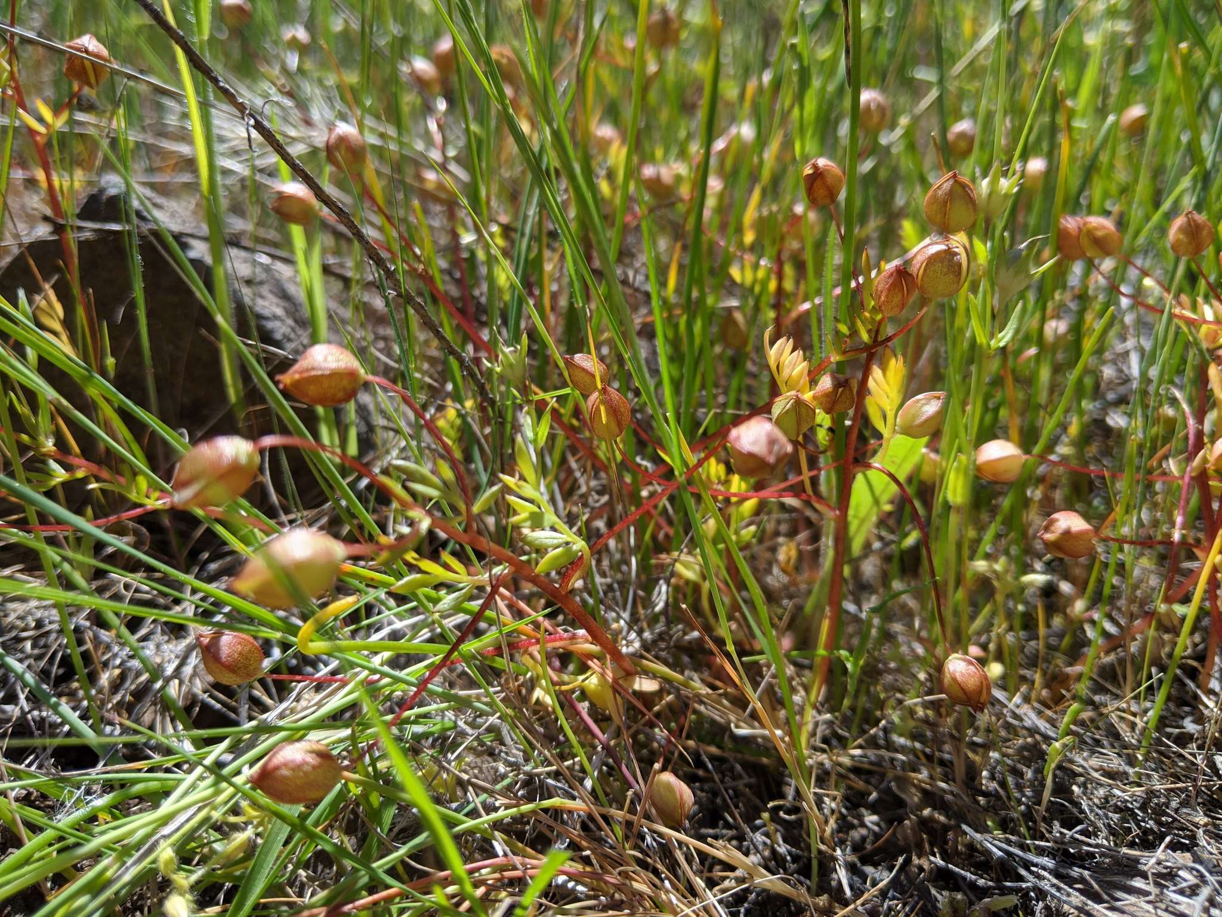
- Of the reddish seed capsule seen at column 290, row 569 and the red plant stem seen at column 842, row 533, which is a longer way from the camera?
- the red plant stem
